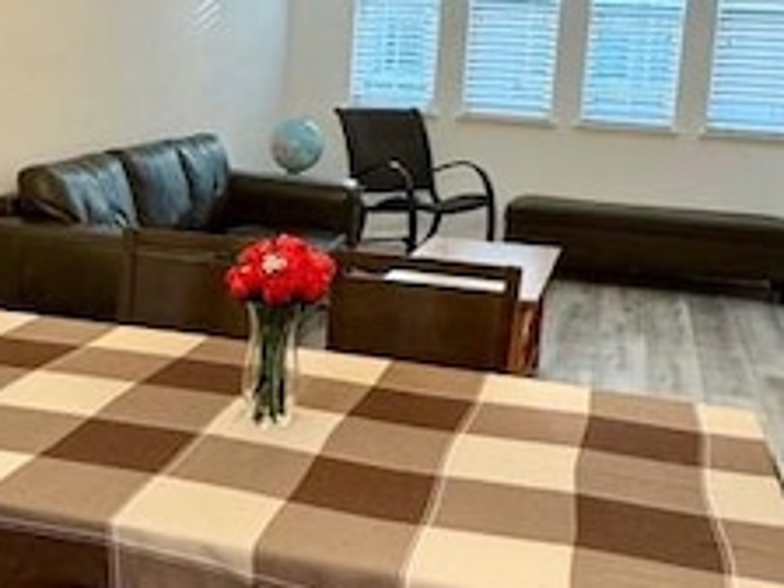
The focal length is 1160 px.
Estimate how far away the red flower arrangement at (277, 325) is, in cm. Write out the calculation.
Edge pixels: (315, 244), (252, 420)
Real size ~ 28.6 cm
Apparent size = sqrt((315 - 252)**2 + (420 - 244)**2) = 187 px
Distance from the camera = focal length * real size / apparent size = 1160 * 28.6 / 187 = 177.4 cm
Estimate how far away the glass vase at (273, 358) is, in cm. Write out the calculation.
Edge pixels: (275, 305), (271, 426)
Real size ~ 19.5 cm
Apparent size = sqrt((275 - 271)**2 + (426 - 305)**2) = 121 px
Distance from the camera = focal length * real size / apparent size = 1160 * 19.5 / 121 = 186.9 cm
